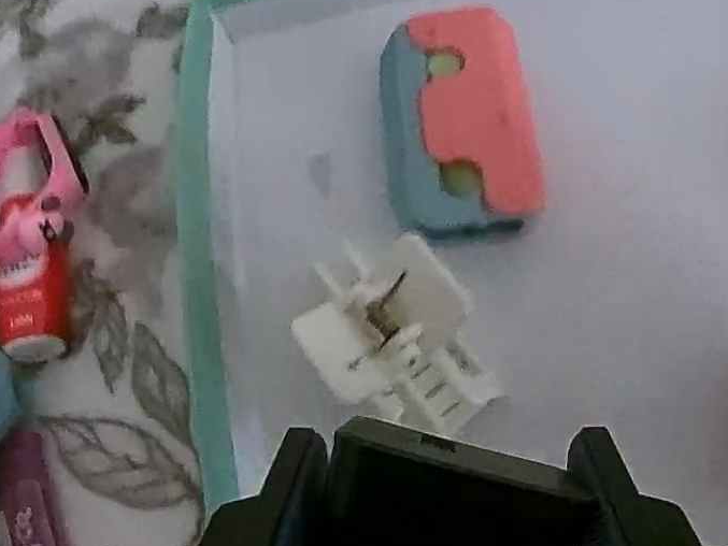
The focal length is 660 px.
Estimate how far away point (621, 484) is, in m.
0.094
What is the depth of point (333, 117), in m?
0.205
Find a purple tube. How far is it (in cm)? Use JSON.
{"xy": [16, 471], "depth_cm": 17.0}
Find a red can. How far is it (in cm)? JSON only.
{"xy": [28, 297], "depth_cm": 17.8}
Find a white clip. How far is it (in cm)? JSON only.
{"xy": [387, 350], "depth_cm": 14.0}
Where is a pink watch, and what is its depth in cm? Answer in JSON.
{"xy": [34, 224], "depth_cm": 17.5}
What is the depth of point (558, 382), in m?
0.178
